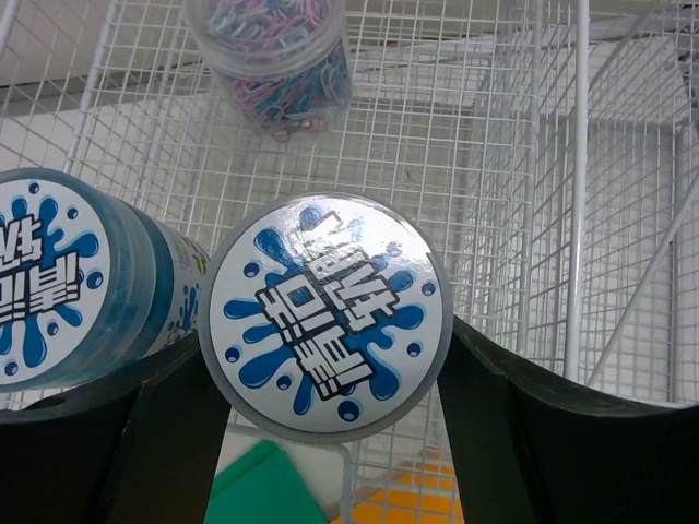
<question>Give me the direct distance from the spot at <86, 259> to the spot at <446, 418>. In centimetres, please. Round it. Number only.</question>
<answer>11</answer>
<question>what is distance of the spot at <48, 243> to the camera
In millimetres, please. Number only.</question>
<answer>118</answer>
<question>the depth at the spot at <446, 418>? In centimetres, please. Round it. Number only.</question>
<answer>13</answer>
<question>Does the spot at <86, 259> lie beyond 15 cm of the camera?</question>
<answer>no</answer>
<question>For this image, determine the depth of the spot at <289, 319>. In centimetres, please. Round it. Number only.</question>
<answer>10</answer>
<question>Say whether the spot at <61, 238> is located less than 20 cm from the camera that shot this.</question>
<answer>yes</answer>
